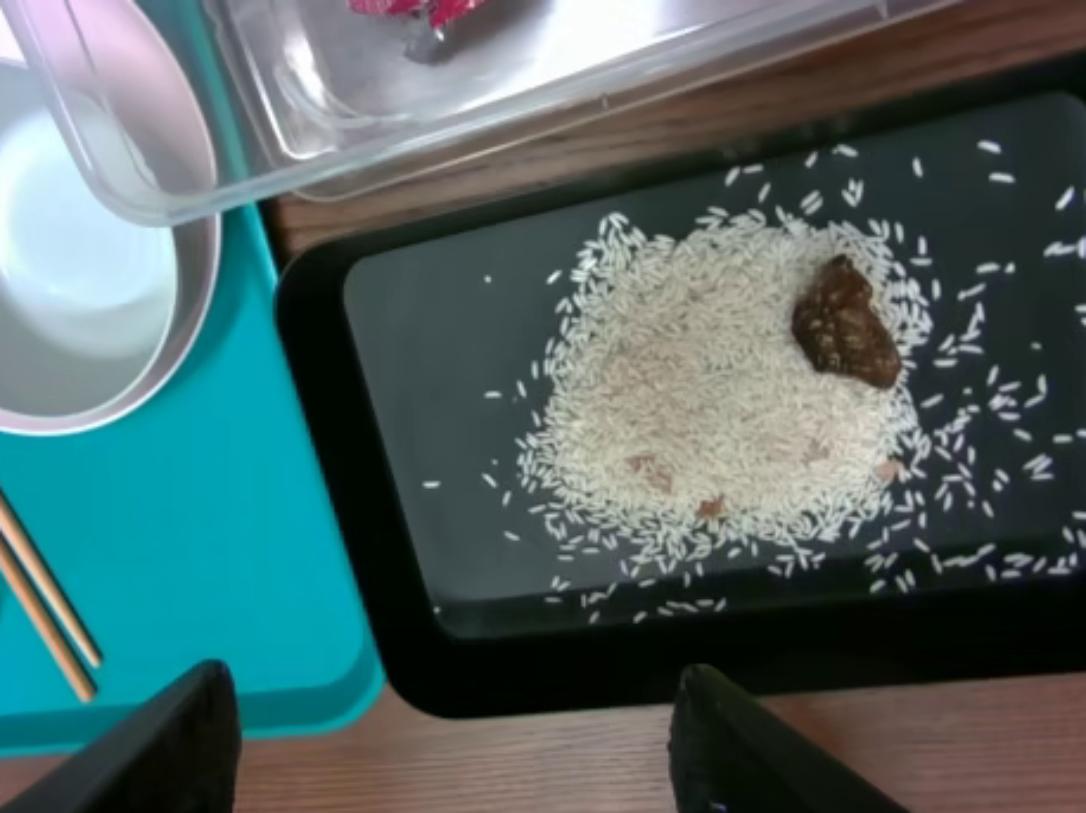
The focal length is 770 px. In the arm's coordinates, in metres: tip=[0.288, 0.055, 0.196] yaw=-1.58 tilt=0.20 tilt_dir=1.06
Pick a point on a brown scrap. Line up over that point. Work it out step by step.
Brown scrap: pixel (845, 318)
Going straight down, the gripper lands at: (550, 342)
Error right in the picture ≈ 0.096 m
Error up in the picture ≈ 0.016 m
Picture right, in the arm's axes = (cos(yaw), sin(yaw)) = (cos(-1.58), sin(-1.58)) = (-0.009, -1.000)
Picture up, in the arm's axes = (-sin(yaw), cos(yaw)) = (1.000, -0.009)
Move = error right * picture right + error up * picture up = 0.096 * (-0.009, -1.000) + 0.016 * (1.000, -0.009) = (0.015, -0.096) m
Goal = tip + move = (0.288, 0.055) + (0.015, -0.096) = (0.303, -0.041) m
Distance to move = sqrt(0.015^2 + (-0.096)^2) = 0.097 m
Lined up to begin with (within 0.02 m)? 0.097 >= 0.02, so no
